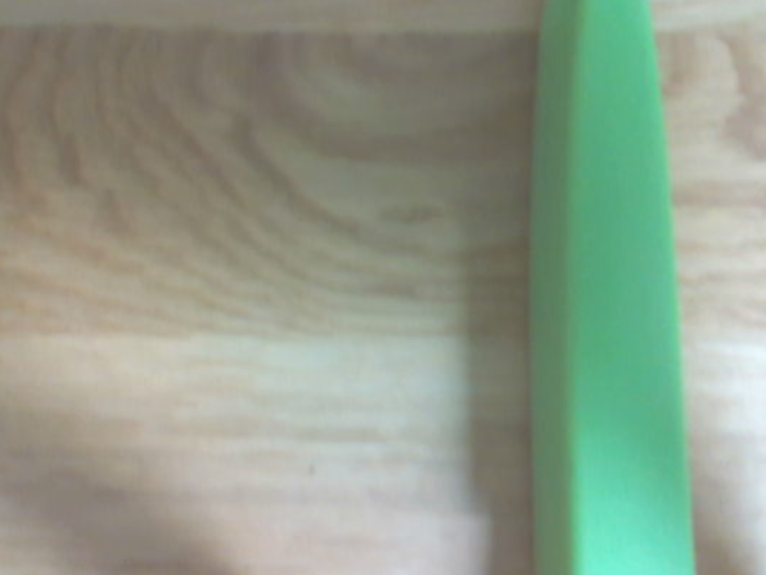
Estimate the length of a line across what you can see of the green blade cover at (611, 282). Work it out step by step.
Actual size: about 2.2 cm
Edges: (531, 286), (675, 280)
Size in pixels = sqrt((675 - 531)^2 + (286 - 280)^2) = 144 px
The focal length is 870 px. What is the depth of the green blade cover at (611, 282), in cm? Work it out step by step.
Depth = focal length * actual size / size in pixels = 870 * 2.2 / 144 = 13.3 cm
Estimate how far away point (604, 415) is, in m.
0.124
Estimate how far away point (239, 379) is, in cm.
14.6
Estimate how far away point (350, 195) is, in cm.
14.5
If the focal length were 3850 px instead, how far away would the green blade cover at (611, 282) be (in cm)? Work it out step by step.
Depth = focal length * actual size / size in pixels = 3850 * 2.2 / 144 = 58.8 cm
